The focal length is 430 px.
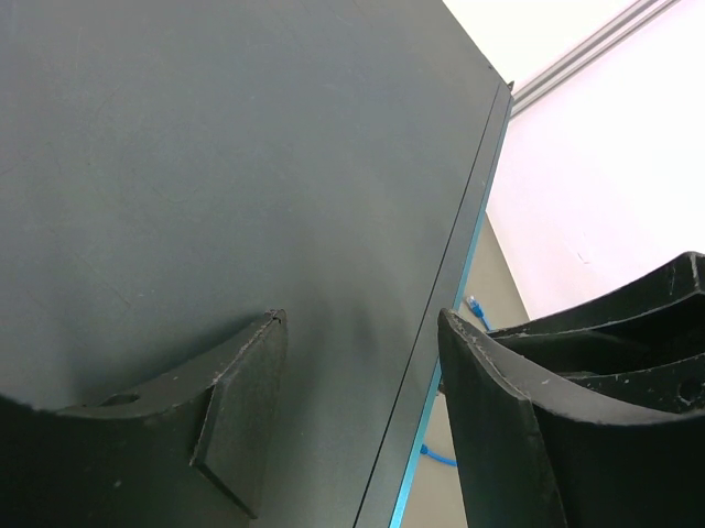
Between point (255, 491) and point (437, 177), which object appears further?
point (437, 177)

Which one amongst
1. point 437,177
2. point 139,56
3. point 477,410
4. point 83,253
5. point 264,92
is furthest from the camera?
point 437,177

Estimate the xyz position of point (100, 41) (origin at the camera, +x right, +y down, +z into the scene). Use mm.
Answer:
(-87, -76, 144)

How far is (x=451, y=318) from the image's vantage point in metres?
0.133

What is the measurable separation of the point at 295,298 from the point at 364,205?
0.205 ft

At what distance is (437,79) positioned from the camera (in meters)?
0.283

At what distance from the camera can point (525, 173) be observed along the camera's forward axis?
0.875 meters

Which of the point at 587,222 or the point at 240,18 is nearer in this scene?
the point at 240,18

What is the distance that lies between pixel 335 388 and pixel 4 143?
0.126 metres

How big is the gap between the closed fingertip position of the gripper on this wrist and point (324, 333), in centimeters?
2.1

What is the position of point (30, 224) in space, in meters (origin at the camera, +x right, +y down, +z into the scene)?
(-0.088, -0.011, 0.114)

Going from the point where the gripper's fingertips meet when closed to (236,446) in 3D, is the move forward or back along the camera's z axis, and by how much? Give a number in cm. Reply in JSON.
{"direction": "back", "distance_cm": 5.6}

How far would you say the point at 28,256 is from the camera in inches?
4.40

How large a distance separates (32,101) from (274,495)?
13.9 cm

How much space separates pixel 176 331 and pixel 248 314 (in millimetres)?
25

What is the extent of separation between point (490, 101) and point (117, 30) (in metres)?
0.260

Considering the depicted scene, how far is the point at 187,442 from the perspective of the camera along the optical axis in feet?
0.225

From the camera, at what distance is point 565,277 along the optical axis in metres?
0.828

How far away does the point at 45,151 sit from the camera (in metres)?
0.122

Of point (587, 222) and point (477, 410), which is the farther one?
point (587, 222)

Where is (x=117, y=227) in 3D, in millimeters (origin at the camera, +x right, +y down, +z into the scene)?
(-72, -11, 128)

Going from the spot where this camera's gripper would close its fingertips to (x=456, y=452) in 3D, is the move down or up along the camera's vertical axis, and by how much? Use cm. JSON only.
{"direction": "down", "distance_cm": 3.4}

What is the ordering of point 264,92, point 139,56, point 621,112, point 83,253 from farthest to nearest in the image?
point 621,112 > point 264,92 > point 139,56 > point 83,253

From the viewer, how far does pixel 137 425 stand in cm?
5.4

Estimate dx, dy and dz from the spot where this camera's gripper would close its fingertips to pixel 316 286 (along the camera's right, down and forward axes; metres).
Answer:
(-0.017, -0.011, 0.020)

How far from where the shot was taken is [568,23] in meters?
0.717

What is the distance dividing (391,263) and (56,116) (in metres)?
0.136
